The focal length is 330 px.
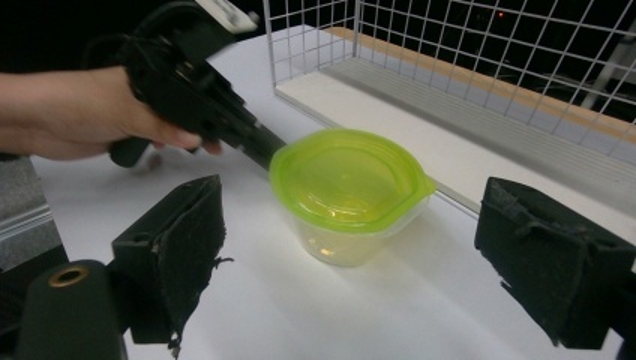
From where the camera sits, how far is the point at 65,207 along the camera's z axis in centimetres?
28.8

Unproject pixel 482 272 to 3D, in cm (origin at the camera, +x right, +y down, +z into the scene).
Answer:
(12.3, 6.8, 24.0)

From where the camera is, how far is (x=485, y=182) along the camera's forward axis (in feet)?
0.95

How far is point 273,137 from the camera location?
10.95 inches

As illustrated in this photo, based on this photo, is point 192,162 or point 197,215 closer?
point 197,215

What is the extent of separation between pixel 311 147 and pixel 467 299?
6.09 inches

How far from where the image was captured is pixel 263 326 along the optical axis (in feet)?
0.69

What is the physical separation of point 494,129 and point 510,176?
0.08 meters

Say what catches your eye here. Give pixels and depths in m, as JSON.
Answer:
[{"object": "tub", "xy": [348, 189], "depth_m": 0.222}]

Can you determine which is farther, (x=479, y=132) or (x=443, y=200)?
(x=479, y=132)

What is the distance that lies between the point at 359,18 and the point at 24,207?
4.559 ft

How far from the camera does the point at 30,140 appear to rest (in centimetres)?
23.6

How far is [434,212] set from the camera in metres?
0.28

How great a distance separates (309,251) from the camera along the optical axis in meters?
0.25

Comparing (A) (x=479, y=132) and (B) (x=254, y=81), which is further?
(B) (x=254, y=81)

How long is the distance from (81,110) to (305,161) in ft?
0.54

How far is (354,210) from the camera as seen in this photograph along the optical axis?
0.675 ft

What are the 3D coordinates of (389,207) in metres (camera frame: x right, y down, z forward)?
(0.046, 0.017, 0.205)
